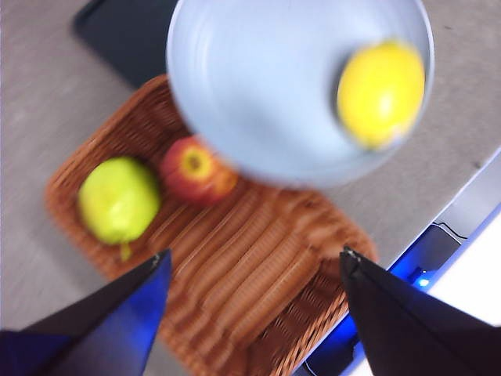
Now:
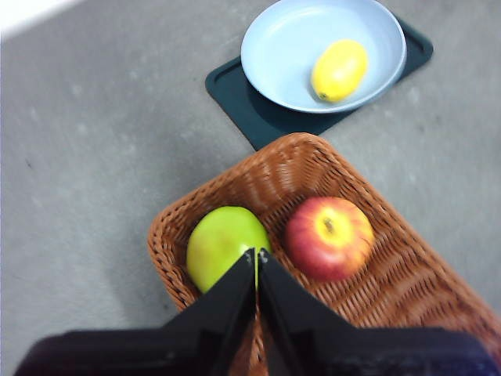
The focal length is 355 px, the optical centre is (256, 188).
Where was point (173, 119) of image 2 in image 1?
[52, 74]
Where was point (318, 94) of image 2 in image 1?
hidden
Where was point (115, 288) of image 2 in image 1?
[41, 247]
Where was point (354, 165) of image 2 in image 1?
hidden
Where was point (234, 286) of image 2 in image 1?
on the gripper
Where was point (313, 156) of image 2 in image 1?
hidden
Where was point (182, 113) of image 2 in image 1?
[60, 67]
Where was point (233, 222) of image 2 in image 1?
[111, 177]
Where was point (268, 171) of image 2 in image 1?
[144, 118]
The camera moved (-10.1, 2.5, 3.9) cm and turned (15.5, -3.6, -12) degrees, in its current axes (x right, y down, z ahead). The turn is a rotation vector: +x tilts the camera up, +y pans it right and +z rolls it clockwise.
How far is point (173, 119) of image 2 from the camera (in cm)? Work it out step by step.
Match in image 1: (52, 74)
Lens distortion: small
With the camera's turn undone = (52, 74) rotated by (-15.5, 3.6, 12) degrees = (107, 141)
Shift in x = 107 - 173 = -66 px
Pixels from centre = 107 - 256 = -149 px
Depth = (focal length × move right - pixels from centre × move ahead) / shift = (355 × (-10.1) - (-149) × 3.9) / (-66) = (-3585.5 - (-581.1)) / (-66) = -3004.4 / (-66) = 45.5 cm
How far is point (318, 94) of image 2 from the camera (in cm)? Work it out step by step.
Match in image 1: hidden, so can't triangulate
Estimated depth ≈ 42.2 cm
